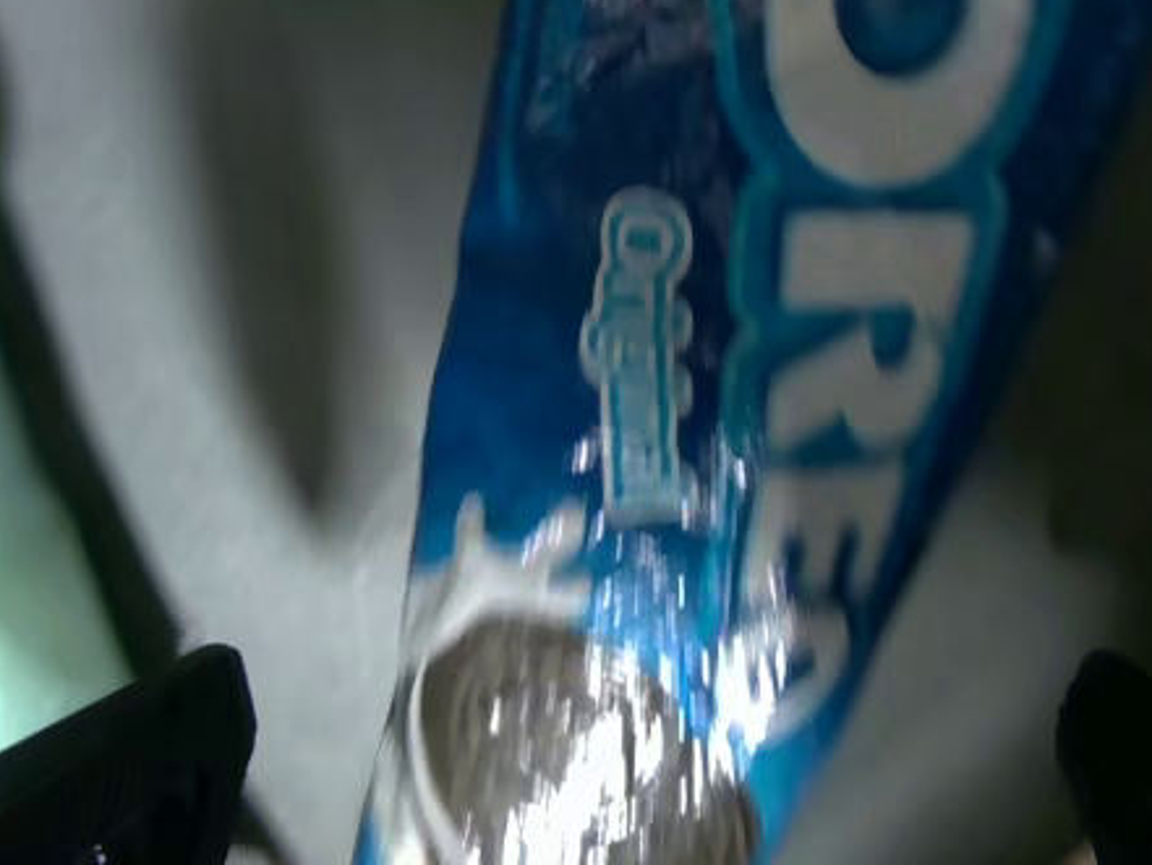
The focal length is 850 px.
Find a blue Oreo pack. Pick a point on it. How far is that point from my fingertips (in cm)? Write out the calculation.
Where the fingertips would meet: at (643, 696), depth: about 9.5 cm
Blue Oreo pack: at (811, 103), depth: about 7.0 cm
Ahead = object depth - fingertip depth = 7.0 - 9.5 = -2.5 cm
Right of the fingertips: about 1.4 cm
Down from the fingertips: about -5.8 cm
Straight-line distance = sqrt(ahead^2 + right^2 + down^2) = sqrt((-2.5)^2 + 1.4^2 + (-5.8)^2) = 6.5 cm
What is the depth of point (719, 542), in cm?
8.2
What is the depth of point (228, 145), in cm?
8.9
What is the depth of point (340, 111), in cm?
8.9
